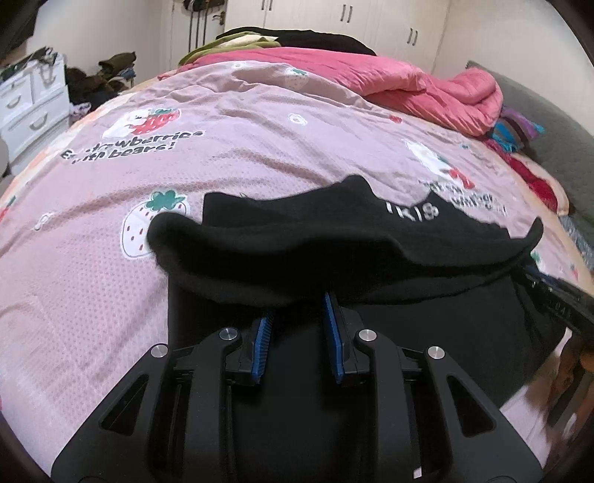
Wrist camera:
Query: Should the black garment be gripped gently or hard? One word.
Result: Gently
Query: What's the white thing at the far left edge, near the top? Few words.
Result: A white set of drawers
Query: which one closer to camera, the spot at pixel (x=243, y=134) or the spot at pixel (x=320, y=342)?
Result: spot at pixel (x=320, y=342)
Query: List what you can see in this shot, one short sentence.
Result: A black garment on a bed with a printed pink cover, a pink quilt, a grey headboard, white drawers, white cupboards and black grippers.
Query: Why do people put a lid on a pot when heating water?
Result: The lid traps heat and steam, so the water boils faster and uses less energy.
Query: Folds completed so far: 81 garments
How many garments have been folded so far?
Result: 81 garments
